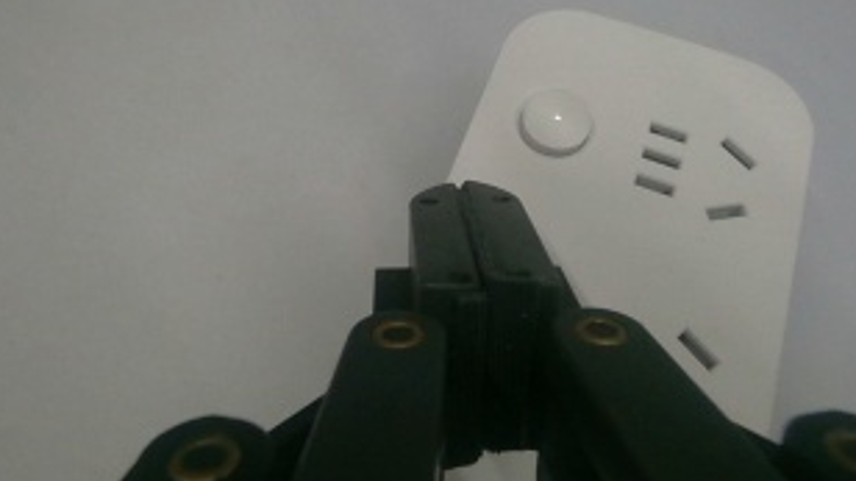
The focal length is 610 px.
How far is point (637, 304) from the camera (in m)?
0.12
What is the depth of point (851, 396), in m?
0.14
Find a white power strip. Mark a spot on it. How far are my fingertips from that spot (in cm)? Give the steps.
Where the fingertips would meet: pixel (441, 232), depth ≈ 11.2 cm
White power strip: pixel (665, 209), depth ≈ 12.3 cm
Ahead = object depth - fingertip depth = 12.3 - 11.2 = 1.1 cm
Right of the fingertips ≈ 4.6 cm
Down from the fingertips ≈ -0.4 cm
Total distance = √(ahead² + right² + down²) = √(1.1² + 4.6² + (-0.4)²) = 4.7 cm
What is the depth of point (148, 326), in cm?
14.3
